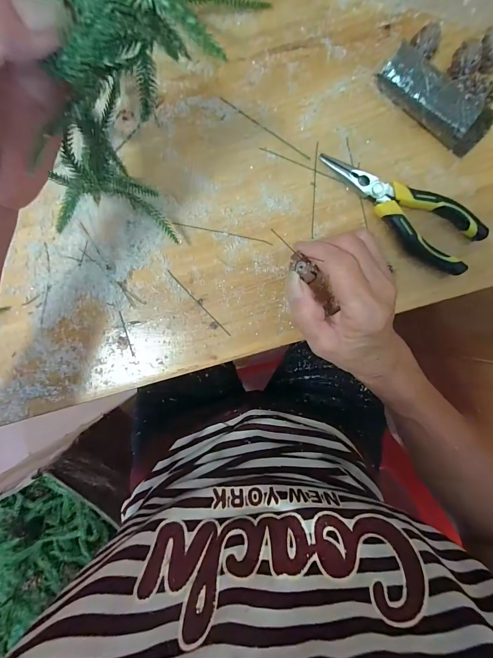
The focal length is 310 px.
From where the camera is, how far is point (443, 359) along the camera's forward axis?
66.6 centimetres

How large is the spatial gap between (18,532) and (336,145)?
78.7cm

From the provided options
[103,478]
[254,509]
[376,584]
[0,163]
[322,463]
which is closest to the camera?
[0,163]

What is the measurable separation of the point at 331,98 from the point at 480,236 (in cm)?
18.6

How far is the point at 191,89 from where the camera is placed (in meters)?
0.282

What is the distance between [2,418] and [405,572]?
0.351 m

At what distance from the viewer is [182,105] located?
0.920 ft

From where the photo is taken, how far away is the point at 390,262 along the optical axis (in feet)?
0.934

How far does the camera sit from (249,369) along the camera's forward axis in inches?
38.28

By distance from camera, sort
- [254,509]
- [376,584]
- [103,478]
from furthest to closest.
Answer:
[103,478] > [254,509] > [376,584]

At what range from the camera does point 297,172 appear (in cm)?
28.2

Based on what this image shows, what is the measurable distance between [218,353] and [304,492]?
0.453 ft

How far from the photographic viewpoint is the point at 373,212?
0.280 meters

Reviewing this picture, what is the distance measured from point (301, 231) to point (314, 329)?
0.359ft

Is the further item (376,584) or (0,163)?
(376,584)

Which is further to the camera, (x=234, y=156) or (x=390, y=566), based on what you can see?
(x=234, y=156)

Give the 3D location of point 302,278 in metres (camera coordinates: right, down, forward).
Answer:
(0.041, -0.037, 0.223)

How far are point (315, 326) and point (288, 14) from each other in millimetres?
296

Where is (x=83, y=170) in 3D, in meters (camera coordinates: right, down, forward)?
(-0.120, -0.118, 0.228)

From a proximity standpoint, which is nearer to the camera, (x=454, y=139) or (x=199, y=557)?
(x=199, y=557)

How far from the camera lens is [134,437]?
471 millimetres

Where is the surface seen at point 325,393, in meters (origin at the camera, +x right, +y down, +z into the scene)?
(0.115, 0.092, 0.447)

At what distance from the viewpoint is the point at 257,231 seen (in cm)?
28.4
